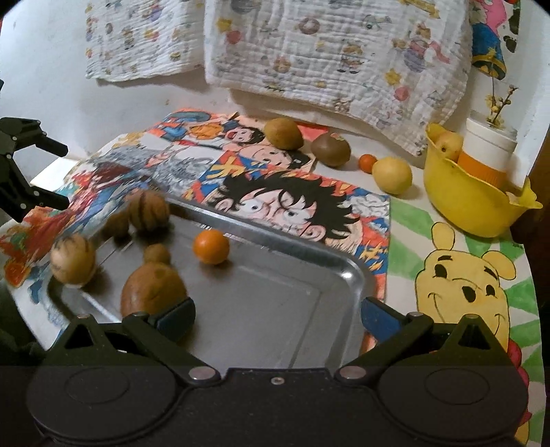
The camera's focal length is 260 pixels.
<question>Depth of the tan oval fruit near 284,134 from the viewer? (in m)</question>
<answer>About 0.405 metres.</answer>
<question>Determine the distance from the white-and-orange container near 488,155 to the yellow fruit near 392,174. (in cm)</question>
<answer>About 14.9 centimetres.</answer>
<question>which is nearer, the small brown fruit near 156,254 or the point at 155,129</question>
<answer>The small brown fruit near 156,254.</answer>
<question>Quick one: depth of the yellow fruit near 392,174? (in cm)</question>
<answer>About 33.7 centimetres.</answer>
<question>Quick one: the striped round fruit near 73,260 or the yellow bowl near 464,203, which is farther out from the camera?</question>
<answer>The yellow bowl.</answer>
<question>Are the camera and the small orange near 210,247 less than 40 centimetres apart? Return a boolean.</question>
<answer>True</answer>
